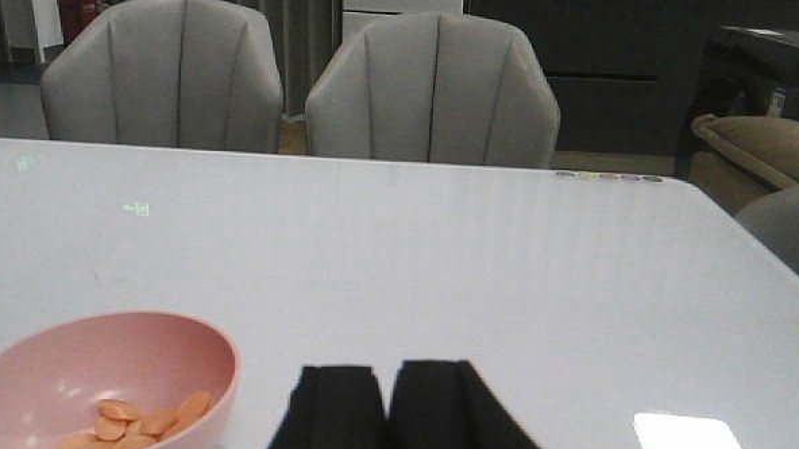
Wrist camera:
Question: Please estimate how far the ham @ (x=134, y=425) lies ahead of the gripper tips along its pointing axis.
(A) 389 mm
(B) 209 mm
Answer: (B)

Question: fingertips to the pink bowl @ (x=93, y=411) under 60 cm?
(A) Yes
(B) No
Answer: (A)

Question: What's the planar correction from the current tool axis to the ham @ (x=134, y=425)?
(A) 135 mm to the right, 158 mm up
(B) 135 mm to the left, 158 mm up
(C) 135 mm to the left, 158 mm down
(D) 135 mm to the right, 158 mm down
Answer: (C)

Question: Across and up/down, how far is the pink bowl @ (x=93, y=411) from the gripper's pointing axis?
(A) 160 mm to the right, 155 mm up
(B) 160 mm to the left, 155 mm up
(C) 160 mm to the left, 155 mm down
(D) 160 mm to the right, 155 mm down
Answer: (C)

